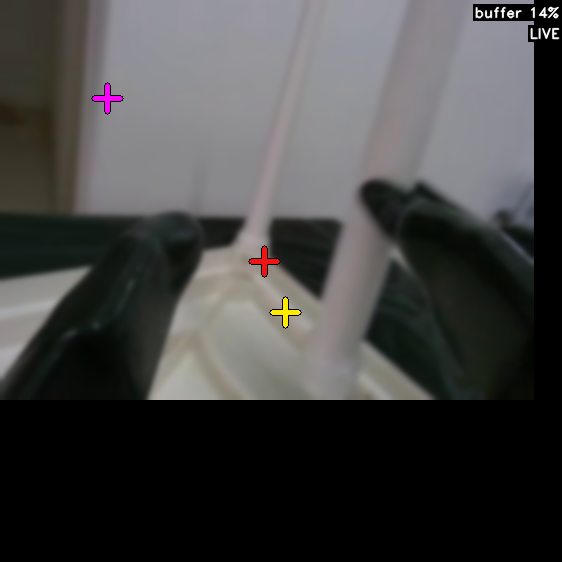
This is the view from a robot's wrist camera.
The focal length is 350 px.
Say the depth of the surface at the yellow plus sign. 42.1cm
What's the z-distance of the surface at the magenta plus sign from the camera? 53.5cm
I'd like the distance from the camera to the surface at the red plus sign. 48.1cm
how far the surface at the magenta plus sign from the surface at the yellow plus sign 41.4cm
